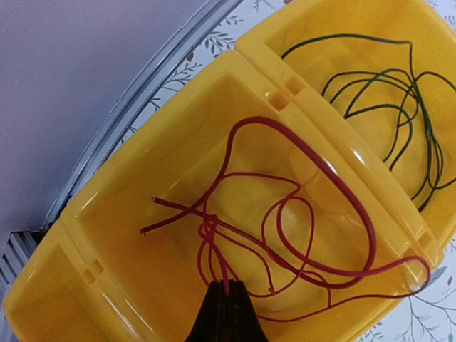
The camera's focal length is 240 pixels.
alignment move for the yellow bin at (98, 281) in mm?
61 left, 4 down
